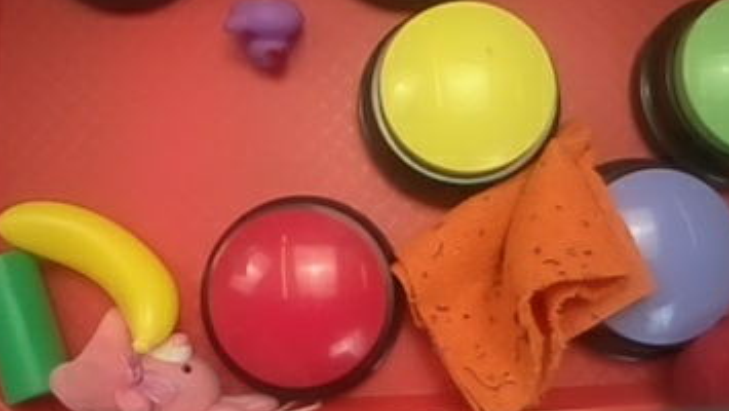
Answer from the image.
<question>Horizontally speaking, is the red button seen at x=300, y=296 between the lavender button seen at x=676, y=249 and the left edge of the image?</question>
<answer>yes</answer>
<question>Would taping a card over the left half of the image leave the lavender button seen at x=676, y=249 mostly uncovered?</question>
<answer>yes</answer>
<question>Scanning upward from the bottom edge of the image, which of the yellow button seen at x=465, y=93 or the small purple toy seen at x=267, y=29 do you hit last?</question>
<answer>the small purple toy</answer>
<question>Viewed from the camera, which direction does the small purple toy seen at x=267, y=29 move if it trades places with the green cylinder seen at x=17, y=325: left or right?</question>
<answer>left</answer>
